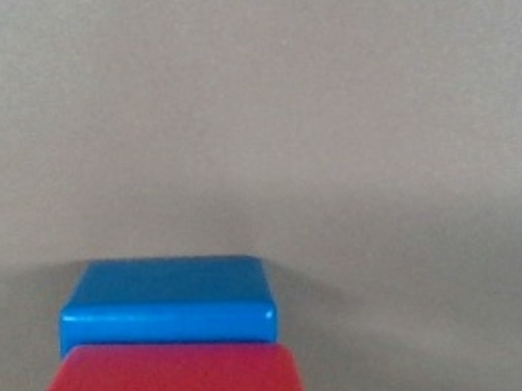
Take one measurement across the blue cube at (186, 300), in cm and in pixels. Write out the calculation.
Real size ~ 4.9 cm
Edges: (62, 308), (273, 296)
Apparent size = sqrt((273 - 62)**2 + (308 - 296)**2) = 211 px
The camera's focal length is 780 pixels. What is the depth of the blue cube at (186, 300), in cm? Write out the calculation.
Depth = focal length * real size / apparent size = 780 * 4.9 / 211 = 18.1 cm
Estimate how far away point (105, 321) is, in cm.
17.3
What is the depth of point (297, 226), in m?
0.219
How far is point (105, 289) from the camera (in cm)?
19.1
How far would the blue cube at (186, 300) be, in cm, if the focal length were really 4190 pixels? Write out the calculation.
Depth = focal length * real size / apparent size = 4190 * 4.9 / 211 = 97.3 cm
